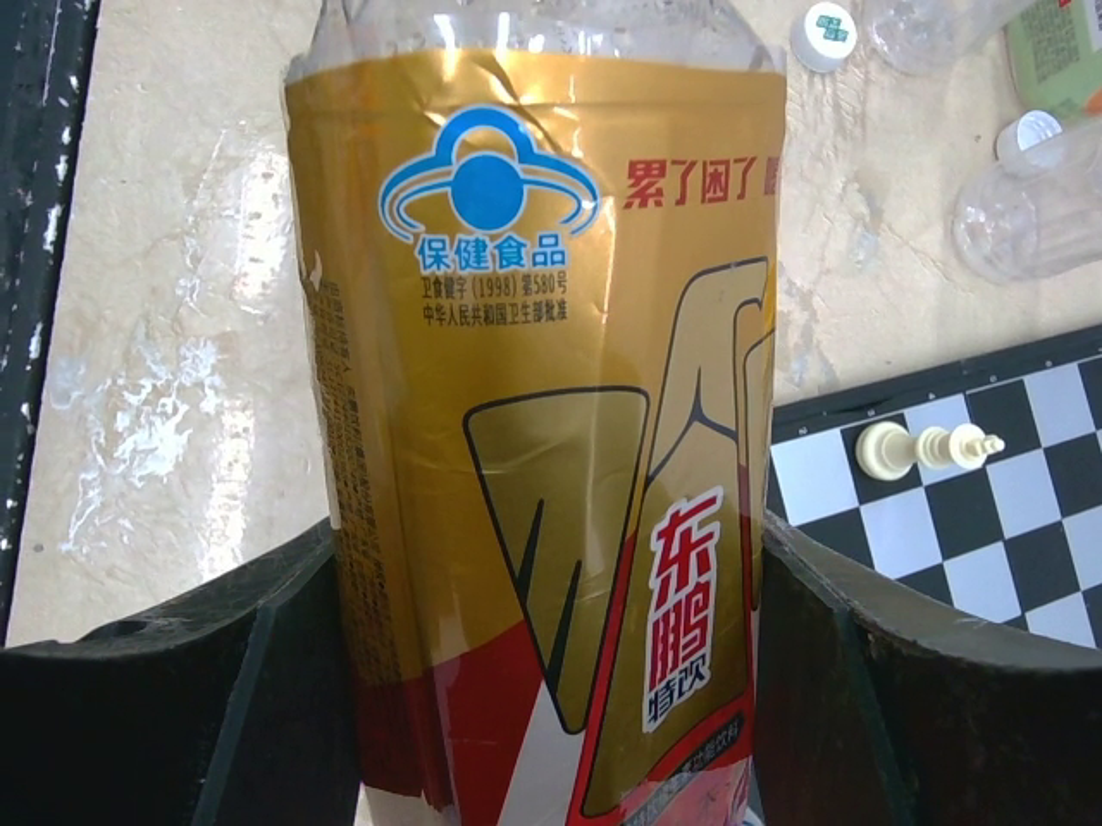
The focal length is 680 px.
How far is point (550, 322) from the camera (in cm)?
6.7
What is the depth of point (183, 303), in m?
0.259
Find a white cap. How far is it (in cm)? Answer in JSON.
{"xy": [823, 35], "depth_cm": 32.7}
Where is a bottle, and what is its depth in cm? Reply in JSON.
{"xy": [1027, 219], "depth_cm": 30.8}
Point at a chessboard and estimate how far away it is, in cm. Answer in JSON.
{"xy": [1001, 541], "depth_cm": 31.4}
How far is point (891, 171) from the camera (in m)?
0.343
